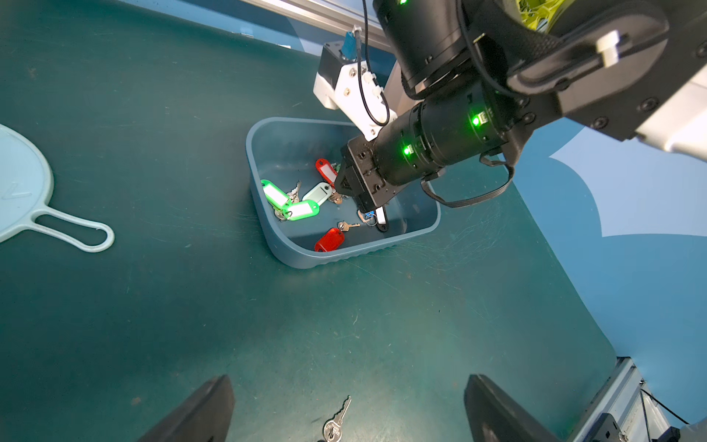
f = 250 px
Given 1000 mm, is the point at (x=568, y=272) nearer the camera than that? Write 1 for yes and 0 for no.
1
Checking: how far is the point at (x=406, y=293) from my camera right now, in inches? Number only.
13.2
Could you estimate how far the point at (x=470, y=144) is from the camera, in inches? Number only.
6.9
